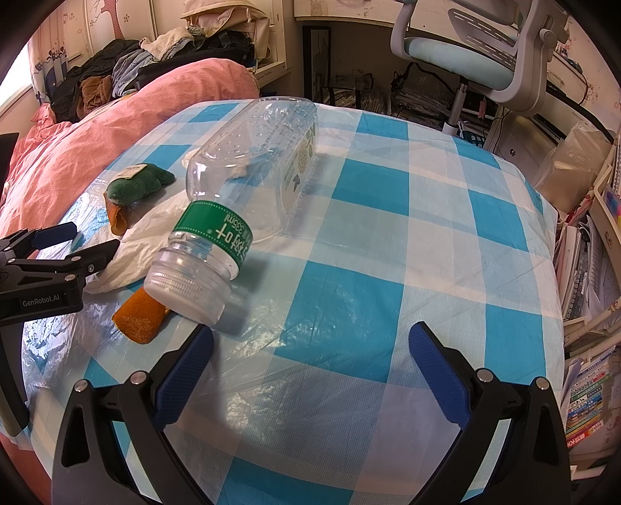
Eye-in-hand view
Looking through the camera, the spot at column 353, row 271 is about 13.0 cm away.
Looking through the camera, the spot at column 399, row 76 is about 90.1 cm away.
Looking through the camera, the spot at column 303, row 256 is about 13.6 cm away.
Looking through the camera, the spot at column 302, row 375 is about 10.0 cm away.
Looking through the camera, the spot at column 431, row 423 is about 8.3 cm away.
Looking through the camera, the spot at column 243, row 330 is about 11.2 cm away.
